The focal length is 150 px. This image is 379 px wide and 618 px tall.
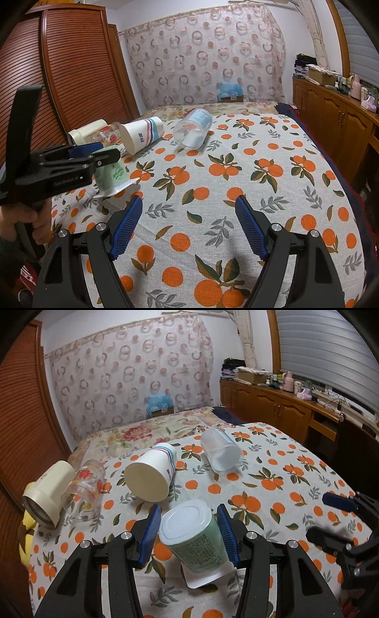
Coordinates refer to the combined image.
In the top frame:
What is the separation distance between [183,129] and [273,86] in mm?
2051

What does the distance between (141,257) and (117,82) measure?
4.881 ft

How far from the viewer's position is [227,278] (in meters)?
0.094

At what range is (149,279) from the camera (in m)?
0.102

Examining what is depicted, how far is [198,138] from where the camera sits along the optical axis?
0.861 feet

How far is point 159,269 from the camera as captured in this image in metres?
0.111

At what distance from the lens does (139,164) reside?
0.267 m

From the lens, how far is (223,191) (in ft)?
0.586

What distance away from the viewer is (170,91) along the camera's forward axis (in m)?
2.072

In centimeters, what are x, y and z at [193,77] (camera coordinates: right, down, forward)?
(6.9, -119.3, 188.3)

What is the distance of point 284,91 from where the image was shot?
5.327 ft

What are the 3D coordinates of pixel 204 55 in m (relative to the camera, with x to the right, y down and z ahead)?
(0.214, -1.452, 1.644)

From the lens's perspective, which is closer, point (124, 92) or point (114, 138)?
point (114, 138)

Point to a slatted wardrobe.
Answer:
(71, 71)

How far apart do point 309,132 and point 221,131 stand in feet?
2.724

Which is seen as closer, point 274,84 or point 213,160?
point 213,160

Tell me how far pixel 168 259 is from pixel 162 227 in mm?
41
